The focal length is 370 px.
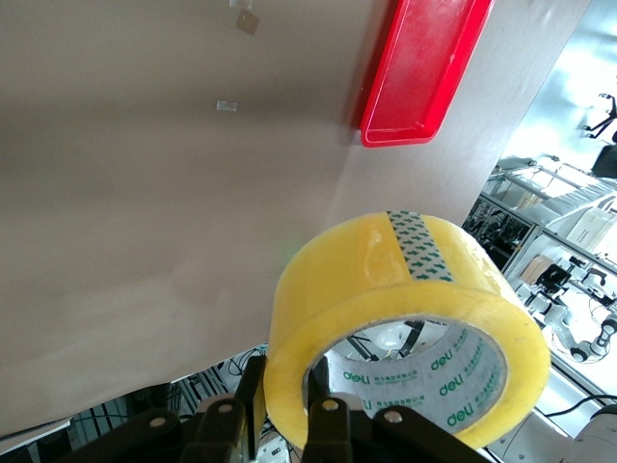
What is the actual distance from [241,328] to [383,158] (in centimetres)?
52.9

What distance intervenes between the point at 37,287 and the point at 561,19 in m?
1.378

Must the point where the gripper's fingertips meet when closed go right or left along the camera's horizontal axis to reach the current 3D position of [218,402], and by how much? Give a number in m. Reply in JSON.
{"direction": "left", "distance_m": 0.019}

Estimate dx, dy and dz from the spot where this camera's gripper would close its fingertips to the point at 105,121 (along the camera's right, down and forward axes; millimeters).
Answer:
(-241, -202, 288)

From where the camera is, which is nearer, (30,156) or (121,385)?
(30,156)

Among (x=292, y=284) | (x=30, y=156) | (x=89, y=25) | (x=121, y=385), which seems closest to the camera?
(x=292, y=284)

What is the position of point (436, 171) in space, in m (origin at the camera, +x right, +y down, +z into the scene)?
(0.362, -0.187, 1.082)

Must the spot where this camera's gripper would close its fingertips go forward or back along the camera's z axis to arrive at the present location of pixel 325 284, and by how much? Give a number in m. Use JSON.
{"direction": "back", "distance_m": 0.030}

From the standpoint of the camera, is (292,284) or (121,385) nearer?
(292,284)

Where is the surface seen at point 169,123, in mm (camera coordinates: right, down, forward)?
(-193, -152, 505)

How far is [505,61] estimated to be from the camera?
97.5 centimetres

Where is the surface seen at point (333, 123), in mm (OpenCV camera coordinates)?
(41, -211, 705)

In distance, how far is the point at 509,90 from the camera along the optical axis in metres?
1.088

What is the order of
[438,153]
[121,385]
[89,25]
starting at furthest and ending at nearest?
[438,153] → [121,385] → [89,25]

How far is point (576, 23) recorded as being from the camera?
1.108 metres

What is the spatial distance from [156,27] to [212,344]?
26.20 inches

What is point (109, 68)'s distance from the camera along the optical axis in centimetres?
42.4

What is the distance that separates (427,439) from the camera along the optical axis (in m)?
0.098

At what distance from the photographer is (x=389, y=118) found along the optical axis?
2.668ft

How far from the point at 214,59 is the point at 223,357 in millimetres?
698

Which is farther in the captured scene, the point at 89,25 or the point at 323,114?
the point at 323,114

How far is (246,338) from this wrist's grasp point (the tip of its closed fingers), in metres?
0.822

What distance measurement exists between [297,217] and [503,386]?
0.667 meters

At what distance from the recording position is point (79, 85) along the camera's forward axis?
41.5 cm

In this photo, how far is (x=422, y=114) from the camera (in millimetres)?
884

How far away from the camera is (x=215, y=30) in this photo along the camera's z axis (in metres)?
0.473

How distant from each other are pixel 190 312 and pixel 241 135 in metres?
0.378
